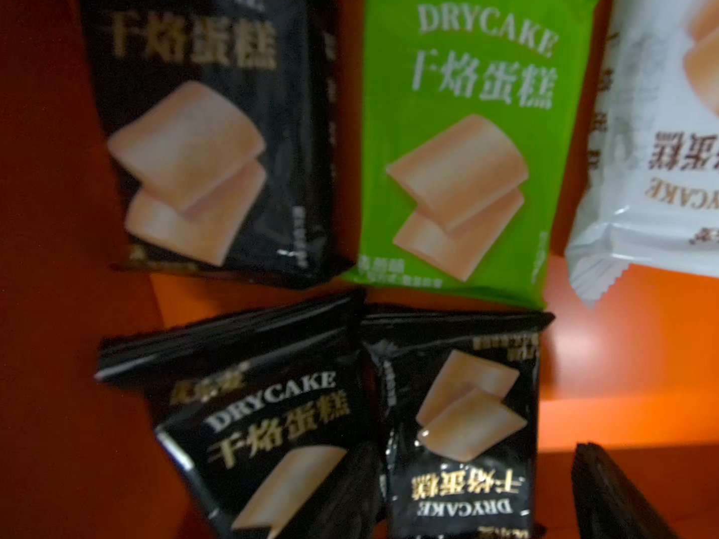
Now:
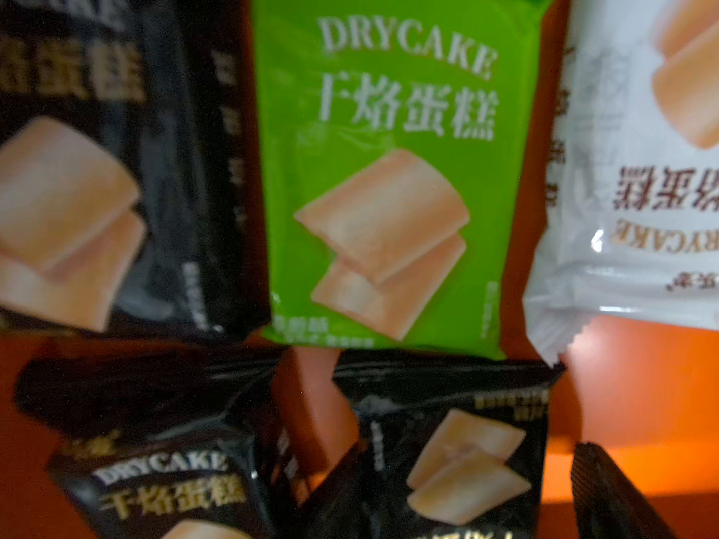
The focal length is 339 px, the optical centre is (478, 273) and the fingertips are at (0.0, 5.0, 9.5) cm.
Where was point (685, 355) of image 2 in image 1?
[703, 306]
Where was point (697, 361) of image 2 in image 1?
[713, 313]
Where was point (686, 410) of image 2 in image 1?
[701, 362]
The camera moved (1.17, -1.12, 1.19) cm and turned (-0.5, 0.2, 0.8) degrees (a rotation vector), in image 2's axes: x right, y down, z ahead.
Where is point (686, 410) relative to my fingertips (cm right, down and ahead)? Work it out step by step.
Match in image 1: (701, 362)
Lens distortion: small
Corrected for the turn = (701, 362) rotated by (0.5, -0.2, -0.8) degrees = (700, 356)
Disparity in y = 356 - 410 = -54 px
Pixels from centre = 356 - 273 = 83 px
Depth = (focal length * move down - pixels from centre * move ahead) / disparity = (339 * (-1.12) - 83 * 1.19) / (-54) = (-379.68 - 98.77) / (-54) = -478.45 / (-54) = 8.9 cm
Right of the camera: about 5.5 cm
Down from the camera: about 3.4 cm
Offset = (right, down, depth) - fingertips = (5.5, 3.4, 8.9) - (0.0, 5.0, 9.5) = (5.5, -1.6, -0.6) cm
Between the fingers? no
